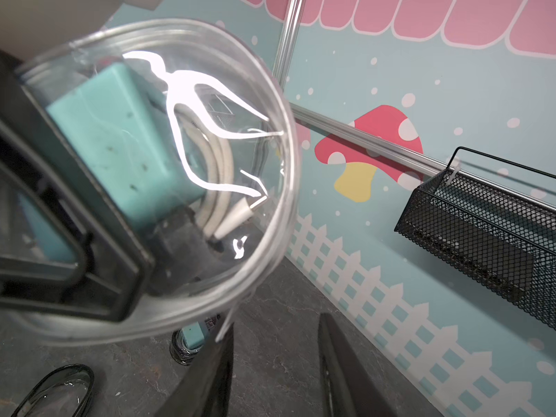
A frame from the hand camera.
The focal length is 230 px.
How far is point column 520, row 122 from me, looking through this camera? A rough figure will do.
Its depth is about 0.41 meters.
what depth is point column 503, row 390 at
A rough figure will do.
Depth: 0.47 meters.
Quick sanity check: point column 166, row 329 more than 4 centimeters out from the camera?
Yes
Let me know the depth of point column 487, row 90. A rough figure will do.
Looks like 0.43 meters.
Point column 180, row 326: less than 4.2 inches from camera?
Yes
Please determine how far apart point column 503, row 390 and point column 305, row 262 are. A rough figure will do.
approx 0.50 meters
